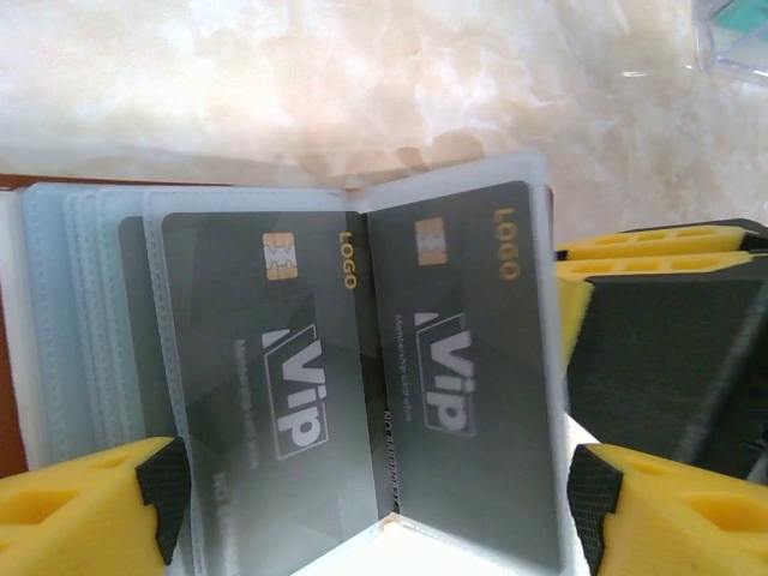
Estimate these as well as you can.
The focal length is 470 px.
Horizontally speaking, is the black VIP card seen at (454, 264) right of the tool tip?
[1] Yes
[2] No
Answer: 1
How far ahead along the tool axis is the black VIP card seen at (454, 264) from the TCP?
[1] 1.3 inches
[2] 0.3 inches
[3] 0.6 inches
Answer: 1
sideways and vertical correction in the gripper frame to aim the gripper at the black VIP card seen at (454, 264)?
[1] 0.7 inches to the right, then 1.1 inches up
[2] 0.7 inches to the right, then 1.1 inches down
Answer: 1
